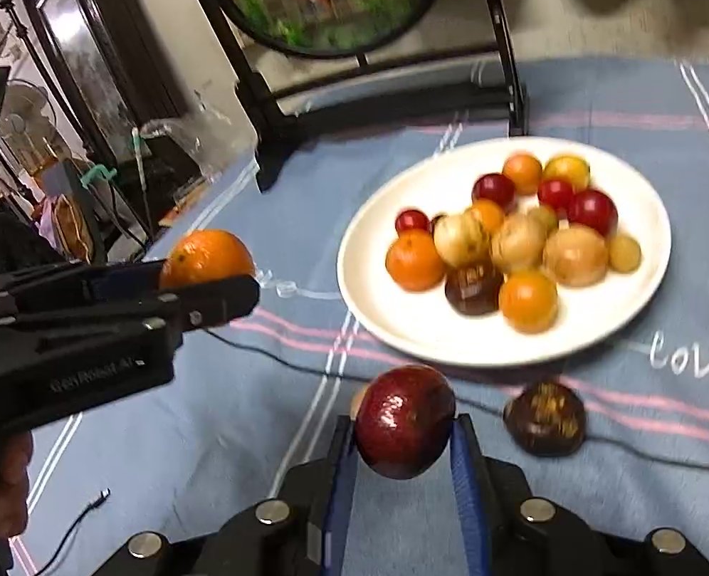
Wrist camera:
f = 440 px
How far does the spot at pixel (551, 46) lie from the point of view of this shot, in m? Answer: 0.904 metres
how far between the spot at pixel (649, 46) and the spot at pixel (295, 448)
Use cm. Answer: 112.5 centimetres
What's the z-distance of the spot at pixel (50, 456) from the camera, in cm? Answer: 39.0 centimetres
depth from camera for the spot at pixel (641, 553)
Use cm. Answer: 5.7 centimetres
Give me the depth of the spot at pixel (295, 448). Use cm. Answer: 28.7 centimetres
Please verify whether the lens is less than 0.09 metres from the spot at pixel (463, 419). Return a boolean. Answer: false
